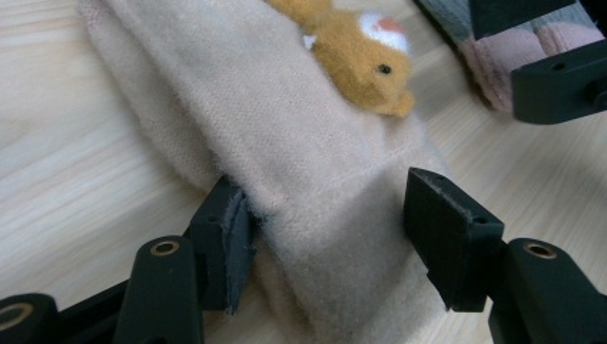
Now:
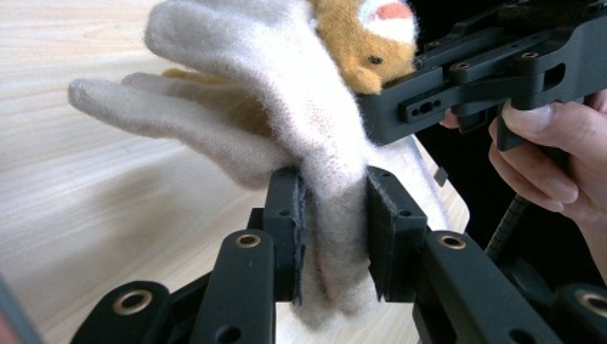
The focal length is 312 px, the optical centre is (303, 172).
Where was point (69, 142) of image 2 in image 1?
out of view
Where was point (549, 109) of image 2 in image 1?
out of view
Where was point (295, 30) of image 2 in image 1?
moved
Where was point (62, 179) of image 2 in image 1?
out of view
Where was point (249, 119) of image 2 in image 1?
moved
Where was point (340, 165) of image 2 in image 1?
moved
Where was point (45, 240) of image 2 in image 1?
out of view
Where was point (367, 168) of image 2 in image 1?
moved
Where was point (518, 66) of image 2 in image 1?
moved
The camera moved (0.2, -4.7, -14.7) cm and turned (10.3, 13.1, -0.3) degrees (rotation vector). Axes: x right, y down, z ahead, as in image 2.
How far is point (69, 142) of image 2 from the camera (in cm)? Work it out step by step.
Match in image 1: out of view, so can't triangulate
Depth ≈ 22.3 cm
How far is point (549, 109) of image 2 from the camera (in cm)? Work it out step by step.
Match in image 1: out of view, so can't triangulate
Depth ≈ 13.0 cm
